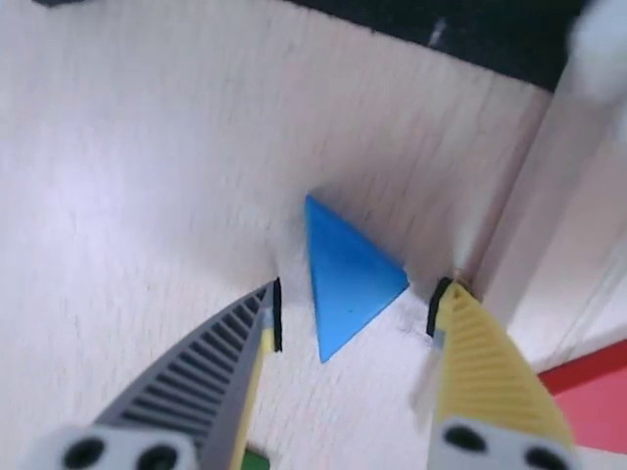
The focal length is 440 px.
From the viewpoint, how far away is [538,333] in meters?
0.12

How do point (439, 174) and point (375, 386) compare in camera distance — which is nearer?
point (439, 174)

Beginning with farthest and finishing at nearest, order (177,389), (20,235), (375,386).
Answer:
1. (375,386)
2. (20,235)
3. (177,389)

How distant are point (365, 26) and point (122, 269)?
0.262ft

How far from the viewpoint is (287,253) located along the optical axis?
11.0 cm

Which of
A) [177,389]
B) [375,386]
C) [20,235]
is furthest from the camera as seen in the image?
[375,386]

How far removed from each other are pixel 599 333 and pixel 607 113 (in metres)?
0.06

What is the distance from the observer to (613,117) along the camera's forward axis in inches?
3.69

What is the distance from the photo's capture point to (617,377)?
11.9 centimetres

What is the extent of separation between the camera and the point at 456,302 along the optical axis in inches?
4.28

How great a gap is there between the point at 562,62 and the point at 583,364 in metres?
0.08

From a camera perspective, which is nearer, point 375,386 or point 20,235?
point 20,235

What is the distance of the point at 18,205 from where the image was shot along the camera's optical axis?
105mm

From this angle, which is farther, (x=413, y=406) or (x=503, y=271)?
(x=413, y=406)

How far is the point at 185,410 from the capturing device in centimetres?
8.1

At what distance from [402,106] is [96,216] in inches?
2.93

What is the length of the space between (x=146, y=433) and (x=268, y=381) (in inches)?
2.35

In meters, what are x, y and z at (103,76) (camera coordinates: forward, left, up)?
(0.092, 0.041, 0.031)

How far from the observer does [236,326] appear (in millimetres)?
103

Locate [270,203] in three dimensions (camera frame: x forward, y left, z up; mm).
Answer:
(104, 7, 6)

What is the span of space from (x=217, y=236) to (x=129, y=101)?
0.04 m

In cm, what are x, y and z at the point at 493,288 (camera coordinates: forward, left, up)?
(11.3, -4.8, -1.5)

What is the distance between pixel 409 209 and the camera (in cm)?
10.5
